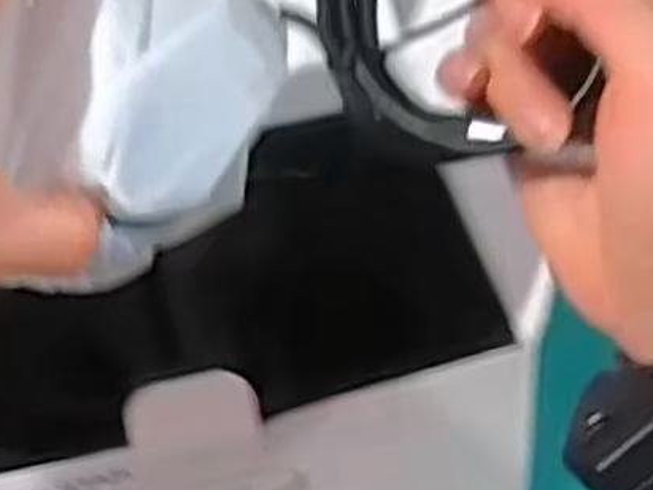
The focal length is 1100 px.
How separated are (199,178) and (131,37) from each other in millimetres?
44

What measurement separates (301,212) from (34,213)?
0.22m

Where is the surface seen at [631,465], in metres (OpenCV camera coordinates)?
(0.075, 0.054, 0.267)

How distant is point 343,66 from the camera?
326 mm

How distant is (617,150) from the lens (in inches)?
11.22

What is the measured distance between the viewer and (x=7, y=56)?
12.09 inches

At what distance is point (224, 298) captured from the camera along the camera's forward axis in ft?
1.66

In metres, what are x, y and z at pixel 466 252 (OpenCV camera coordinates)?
(0.062, 0.003, 0.485)

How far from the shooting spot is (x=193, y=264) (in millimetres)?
508

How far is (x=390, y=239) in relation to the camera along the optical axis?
0.49 m

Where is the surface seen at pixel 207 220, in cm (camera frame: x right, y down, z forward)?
(-4.0, -0.9, 38.1)

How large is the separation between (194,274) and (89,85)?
0.706 ft

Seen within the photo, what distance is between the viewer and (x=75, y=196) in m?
0.30

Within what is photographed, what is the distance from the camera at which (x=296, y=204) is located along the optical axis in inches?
19.59

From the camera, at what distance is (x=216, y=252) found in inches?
19.88
